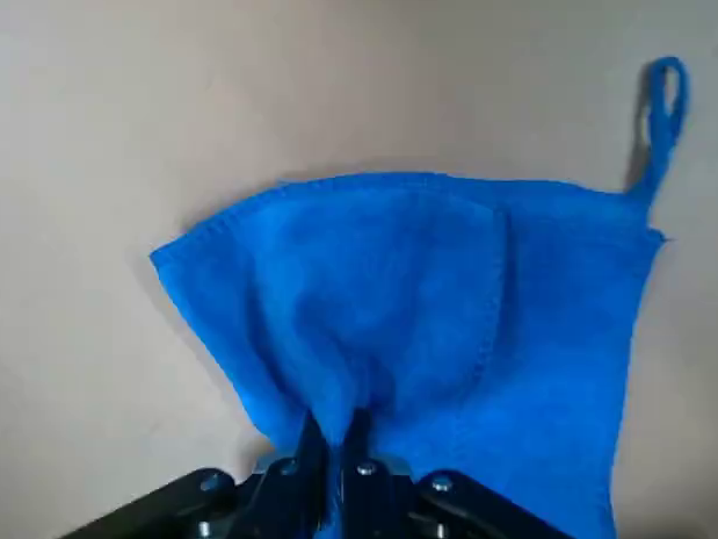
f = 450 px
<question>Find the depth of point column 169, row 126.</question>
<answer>154 mm or so.</answer>
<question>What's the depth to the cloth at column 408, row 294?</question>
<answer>155 mm.</answer>
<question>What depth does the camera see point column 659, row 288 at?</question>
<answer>Its depth is about 160 mm.</answer>
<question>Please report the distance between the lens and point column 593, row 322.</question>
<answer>Its depth is about 161 mm.</answer>
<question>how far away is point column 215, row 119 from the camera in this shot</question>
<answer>I'd say 153 mm.</answer>
